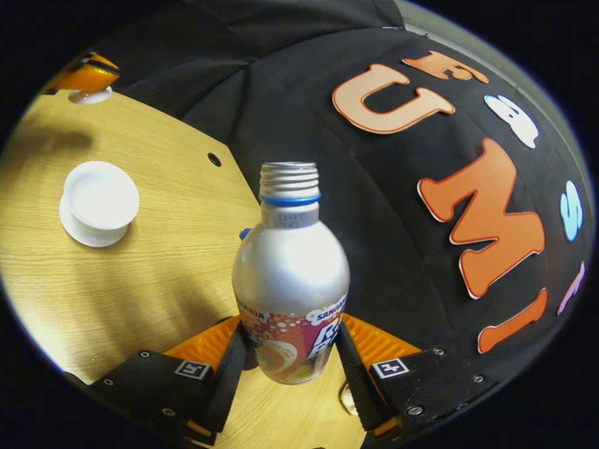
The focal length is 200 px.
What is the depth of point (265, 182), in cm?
8.5
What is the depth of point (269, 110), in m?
0.492
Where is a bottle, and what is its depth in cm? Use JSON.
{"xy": [291, 272], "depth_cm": 8.2}
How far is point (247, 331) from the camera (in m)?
0.107
